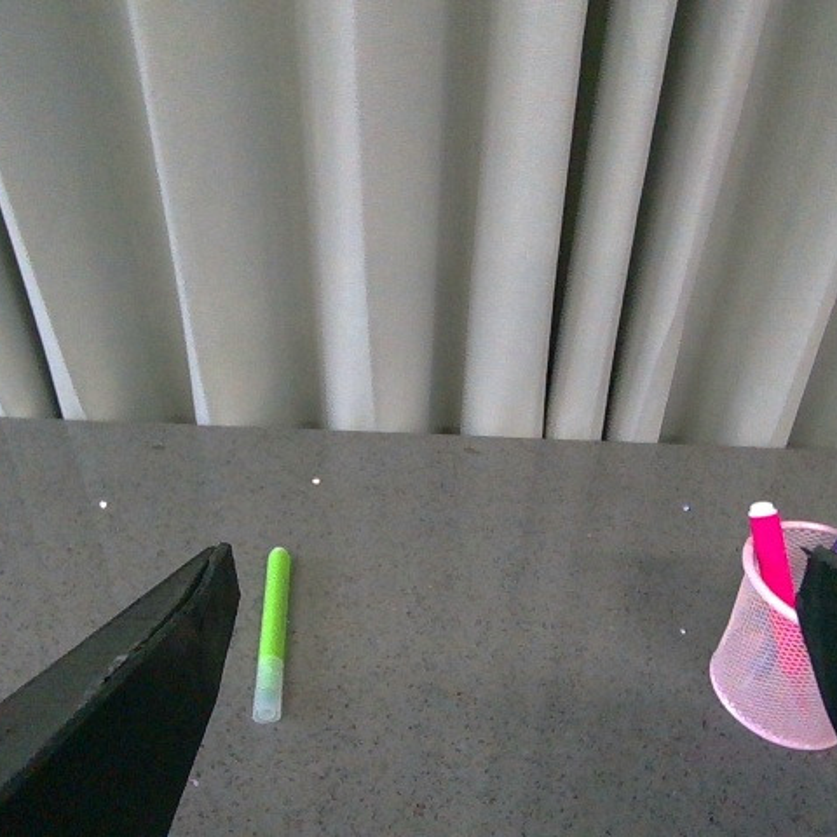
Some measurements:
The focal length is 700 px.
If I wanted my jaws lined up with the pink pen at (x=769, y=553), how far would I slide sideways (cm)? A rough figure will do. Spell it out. Sixteen centimetres right
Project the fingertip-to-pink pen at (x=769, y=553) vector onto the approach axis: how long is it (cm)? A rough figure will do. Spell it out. Twenty centimetres
